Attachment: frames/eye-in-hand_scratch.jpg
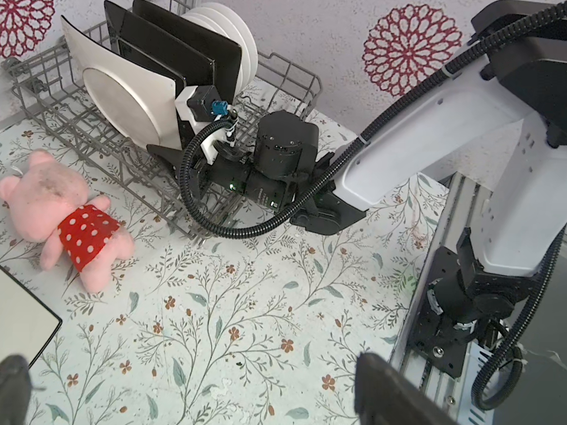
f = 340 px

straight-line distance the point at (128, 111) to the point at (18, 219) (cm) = 20.6
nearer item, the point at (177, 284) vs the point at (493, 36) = point at (493, 36)
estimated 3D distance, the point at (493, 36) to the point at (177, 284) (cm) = 42.7
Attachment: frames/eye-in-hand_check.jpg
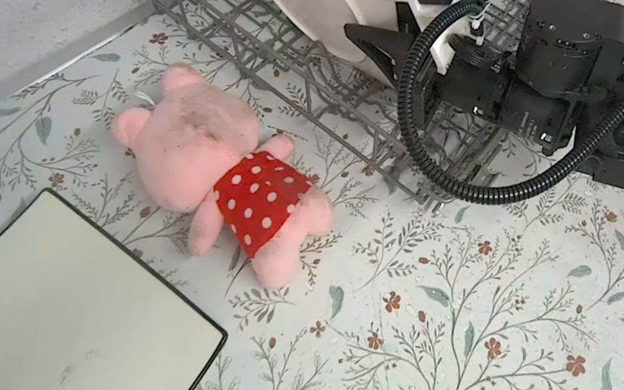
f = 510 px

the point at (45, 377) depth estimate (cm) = 45.3
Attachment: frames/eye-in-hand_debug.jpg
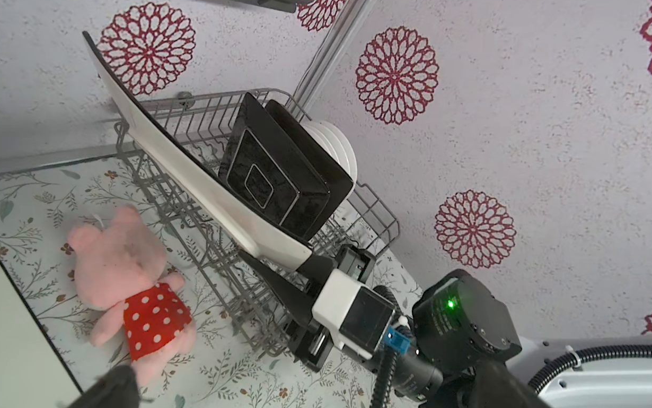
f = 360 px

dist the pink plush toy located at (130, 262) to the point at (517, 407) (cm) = 45.6
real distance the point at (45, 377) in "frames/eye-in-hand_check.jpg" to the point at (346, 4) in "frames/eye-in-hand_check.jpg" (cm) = 36.3
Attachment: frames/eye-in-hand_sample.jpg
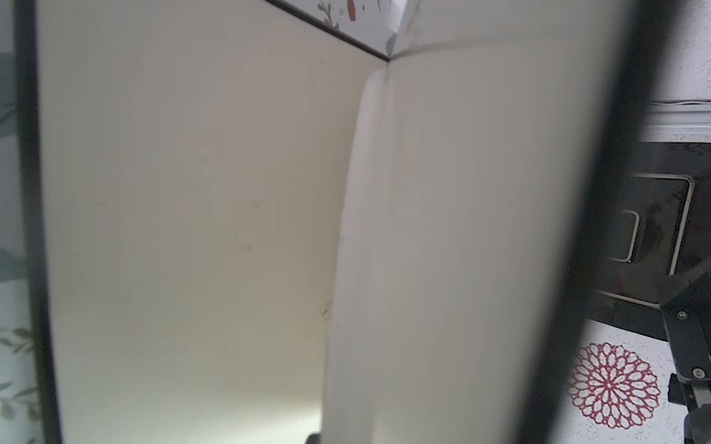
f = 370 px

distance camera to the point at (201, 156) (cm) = 14.0
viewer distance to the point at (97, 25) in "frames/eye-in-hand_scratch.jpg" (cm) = 63.0
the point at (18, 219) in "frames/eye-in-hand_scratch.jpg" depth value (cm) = 39.0
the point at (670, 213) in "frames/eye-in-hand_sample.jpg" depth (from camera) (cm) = 42.2
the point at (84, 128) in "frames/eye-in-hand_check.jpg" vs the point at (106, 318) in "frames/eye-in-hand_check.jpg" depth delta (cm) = 10.0
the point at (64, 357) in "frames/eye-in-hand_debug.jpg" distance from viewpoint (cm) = 41.8
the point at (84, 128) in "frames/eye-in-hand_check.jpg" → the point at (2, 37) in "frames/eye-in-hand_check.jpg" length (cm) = 14.0
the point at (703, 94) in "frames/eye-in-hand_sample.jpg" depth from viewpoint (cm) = 67.7
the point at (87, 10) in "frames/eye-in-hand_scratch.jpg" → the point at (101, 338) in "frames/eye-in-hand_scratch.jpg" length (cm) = 59.2
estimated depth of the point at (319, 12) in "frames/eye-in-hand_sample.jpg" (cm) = 17.9
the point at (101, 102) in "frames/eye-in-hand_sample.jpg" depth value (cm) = 11.2
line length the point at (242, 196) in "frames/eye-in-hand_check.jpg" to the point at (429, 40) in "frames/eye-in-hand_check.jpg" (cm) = 19.6
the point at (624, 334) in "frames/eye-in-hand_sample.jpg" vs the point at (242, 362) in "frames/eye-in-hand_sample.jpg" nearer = point at (242, 362) in "frames/eye-in-hand_sample.jpg"
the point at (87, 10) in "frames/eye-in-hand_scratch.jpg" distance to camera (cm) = 59.7
